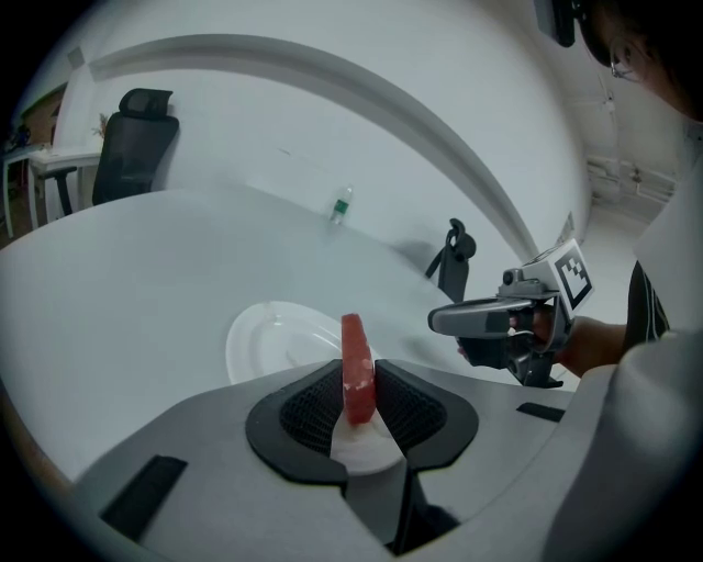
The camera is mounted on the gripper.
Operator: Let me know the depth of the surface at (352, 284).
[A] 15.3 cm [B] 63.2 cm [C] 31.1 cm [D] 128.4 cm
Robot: [C] 31.1 cm
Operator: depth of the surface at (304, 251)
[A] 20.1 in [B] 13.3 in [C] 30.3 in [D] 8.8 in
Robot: [B] 13.3 in
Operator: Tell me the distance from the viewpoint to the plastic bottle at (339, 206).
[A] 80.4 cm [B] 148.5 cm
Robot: [A] 80.4 cm
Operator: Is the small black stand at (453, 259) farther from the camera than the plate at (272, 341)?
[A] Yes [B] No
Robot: [A] Yes
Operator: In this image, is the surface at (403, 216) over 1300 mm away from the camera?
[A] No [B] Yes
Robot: [A] No
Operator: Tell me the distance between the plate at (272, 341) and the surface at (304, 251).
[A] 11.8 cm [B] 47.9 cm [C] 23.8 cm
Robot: [C] 23.8 cm
